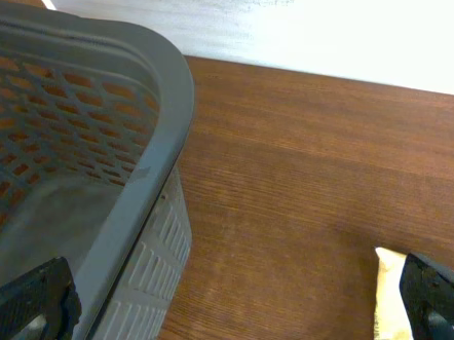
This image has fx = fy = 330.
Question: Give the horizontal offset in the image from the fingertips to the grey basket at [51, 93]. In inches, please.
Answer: left: 6.6 in

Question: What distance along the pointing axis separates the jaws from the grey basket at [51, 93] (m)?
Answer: 0.219 m

